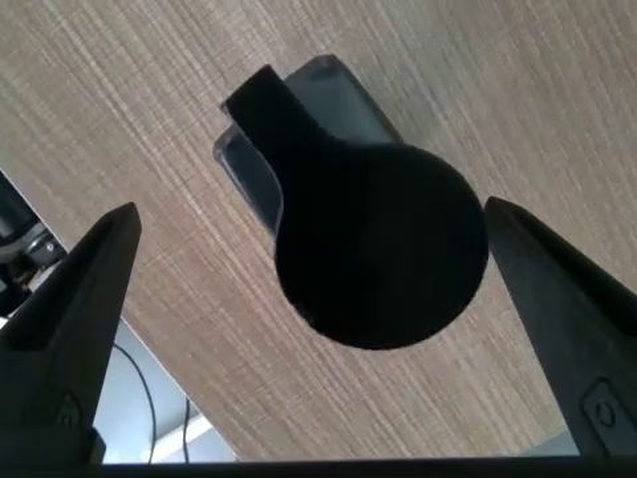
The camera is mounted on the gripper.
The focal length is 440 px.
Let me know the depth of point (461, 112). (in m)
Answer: 0.192 metres
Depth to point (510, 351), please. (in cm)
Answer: 21.8 centimetres
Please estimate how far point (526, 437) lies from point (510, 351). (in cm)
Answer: 4.9 centimetres
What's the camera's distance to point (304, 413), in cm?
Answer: 21.9 centimetres
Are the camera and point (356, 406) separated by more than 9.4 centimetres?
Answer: yes
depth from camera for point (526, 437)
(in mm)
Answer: 229 millimetres
